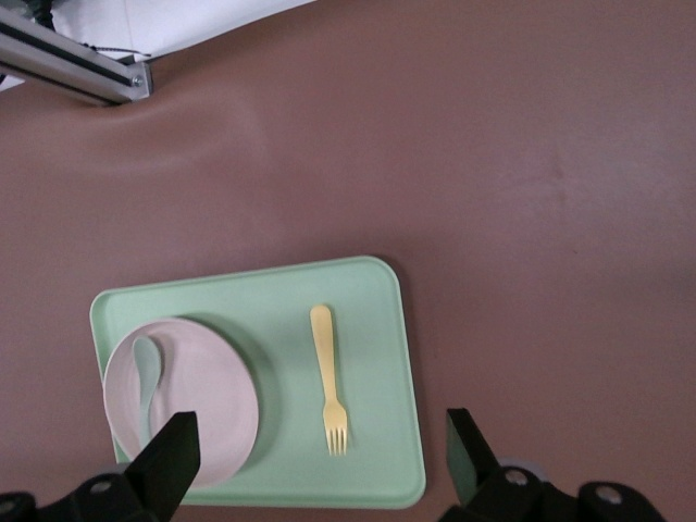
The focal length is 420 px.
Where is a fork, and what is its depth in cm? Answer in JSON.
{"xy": [326, 375], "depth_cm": 44.7}
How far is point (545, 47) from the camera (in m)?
0.373
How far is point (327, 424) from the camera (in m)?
0.452
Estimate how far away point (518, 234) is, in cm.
39.2
